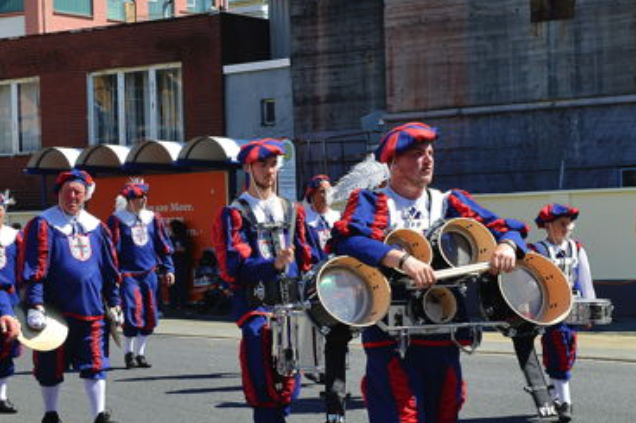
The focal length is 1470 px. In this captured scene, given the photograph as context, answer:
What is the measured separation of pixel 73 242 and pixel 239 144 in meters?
21.0

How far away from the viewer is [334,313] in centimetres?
673

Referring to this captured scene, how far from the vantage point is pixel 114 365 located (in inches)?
729

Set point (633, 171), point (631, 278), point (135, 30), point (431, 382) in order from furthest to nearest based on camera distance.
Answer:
point (135, 30)
point (633, 171)
point (631, 278)
point (431, 382)

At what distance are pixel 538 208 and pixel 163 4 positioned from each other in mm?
43940

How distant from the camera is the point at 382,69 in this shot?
130 feet

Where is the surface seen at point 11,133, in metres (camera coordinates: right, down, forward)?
(-9.25, -2.35, 44.11)

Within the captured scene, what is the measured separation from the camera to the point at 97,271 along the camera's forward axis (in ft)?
39.5

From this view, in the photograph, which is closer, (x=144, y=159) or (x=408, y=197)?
(x=408, y=197)

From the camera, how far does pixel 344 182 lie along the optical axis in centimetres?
2658

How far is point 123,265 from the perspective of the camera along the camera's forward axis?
17.3 m

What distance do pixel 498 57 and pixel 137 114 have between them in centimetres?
1193

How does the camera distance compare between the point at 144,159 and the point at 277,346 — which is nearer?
the point at 277,346

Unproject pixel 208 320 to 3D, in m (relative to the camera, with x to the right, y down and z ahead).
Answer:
(-2.18, 2.16, 29.02)

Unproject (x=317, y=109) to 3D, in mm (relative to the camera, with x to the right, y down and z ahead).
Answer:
(-30, -2748, 39878)

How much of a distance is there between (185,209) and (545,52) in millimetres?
9079

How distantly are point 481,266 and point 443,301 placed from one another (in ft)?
0.79

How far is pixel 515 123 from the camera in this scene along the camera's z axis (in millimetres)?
33882

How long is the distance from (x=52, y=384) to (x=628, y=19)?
2292 centimetres

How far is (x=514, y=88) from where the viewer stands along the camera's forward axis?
111ft

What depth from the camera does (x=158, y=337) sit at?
23919 mm

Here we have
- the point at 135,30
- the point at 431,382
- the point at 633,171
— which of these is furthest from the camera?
the point at 135,30
